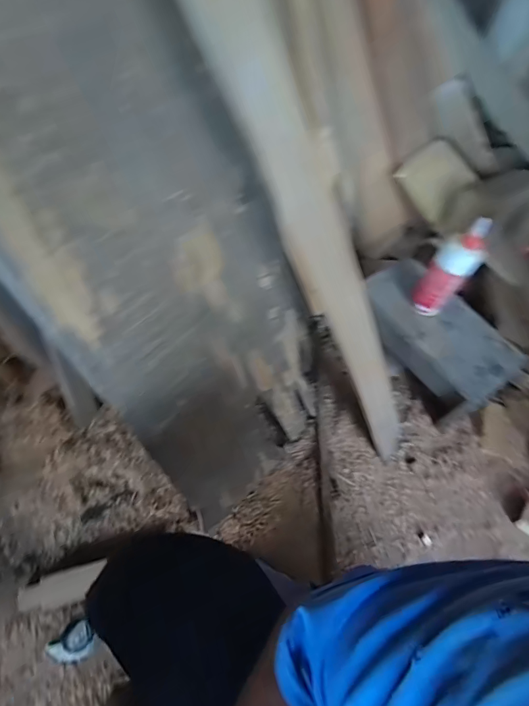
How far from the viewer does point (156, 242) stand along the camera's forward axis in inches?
20.18

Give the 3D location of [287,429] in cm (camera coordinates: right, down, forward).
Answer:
(5.0, 16.2, 88.7)

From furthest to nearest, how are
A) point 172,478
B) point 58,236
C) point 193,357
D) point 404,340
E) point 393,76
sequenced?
1. point 393,76
2. point 404,340
3. point 172,478
4. point 193,357
5. point 58,236

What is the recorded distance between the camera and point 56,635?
0.747m

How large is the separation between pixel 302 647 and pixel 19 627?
0.709 metres

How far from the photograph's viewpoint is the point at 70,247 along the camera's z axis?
437 millimetres

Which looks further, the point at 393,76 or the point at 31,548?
the point at 393,76

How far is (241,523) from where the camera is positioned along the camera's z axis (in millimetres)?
837

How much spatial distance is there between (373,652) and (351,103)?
107.0 cm

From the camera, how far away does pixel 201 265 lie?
570mm

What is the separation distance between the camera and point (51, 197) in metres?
0.409

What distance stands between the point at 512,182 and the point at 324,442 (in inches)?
38.88

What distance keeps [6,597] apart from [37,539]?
0.328 feet

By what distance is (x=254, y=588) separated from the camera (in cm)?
51.1

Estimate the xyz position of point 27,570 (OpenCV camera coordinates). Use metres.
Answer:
(-0.443, 0.406, 0.780)

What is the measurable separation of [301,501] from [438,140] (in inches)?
41.36

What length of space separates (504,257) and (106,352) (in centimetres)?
99.4

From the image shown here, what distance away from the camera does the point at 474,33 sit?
134.1cm

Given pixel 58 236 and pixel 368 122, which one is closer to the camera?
pixel 58 236

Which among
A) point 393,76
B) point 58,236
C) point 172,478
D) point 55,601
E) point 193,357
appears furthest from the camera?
point 393,76

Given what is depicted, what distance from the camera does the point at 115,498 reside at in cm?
85.8

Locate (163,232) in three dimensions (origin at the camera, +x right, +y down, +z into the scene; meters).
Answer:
(-0.125, -0.149, 0.515)

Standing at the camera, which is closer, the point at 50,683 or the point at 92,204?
the point at 92,204
